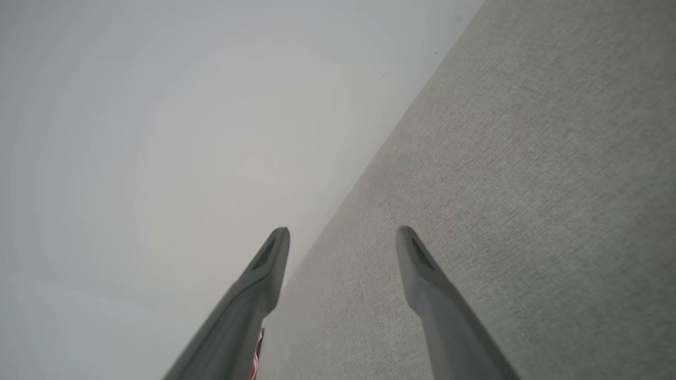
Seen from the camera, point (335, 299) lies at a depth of 33.4 cm.
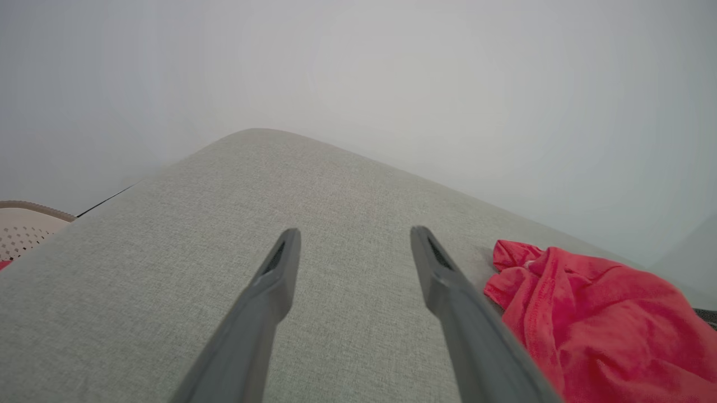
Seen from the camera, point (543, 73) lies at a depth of 51.4 cm.
